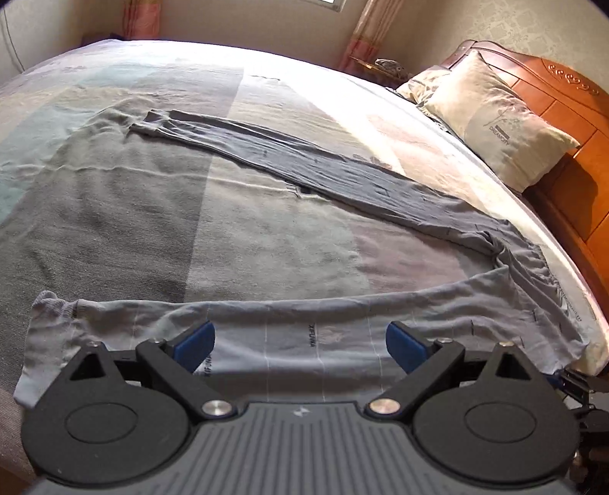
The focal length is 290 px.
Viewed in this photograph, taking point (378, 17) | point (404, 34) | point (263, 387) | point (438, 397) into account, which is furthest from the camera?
point (404, 34)

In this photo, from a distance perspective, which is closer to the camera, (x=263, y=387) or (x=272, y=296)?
(x=263, y=387)

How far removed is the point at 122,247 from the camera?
0.714ft

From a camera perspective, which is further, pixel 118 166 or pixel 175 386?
pixel 118 166

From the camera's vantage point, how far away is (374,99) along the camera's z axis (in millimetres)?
985

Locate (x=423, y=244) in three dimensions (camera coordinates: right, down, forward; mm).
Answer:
(164, -6, 369)

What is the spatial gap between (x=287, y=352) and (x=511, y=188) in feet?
3.374

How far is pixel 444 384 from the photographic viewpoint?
71mm

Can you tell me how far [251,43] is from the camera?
1.923 meters

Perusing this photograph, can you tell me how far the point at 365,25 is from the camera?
5.925 ft

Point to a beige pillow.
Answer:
[494, 117]

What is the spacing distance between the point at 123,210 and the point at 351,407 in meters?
0.277

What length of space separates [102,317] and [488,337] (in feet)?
1.275

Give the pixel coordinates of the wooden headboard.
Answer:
(580, 125)

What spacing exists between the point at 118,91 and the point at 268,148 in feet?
1.259

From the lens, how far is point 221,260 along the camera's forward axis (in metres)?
0.244

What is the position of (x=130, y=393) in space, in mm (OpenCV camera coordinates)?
(-44, 37, 56)

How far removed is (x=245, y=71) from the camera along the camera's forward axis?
0.752 m

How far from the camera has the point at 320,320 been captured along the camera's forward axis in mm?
232
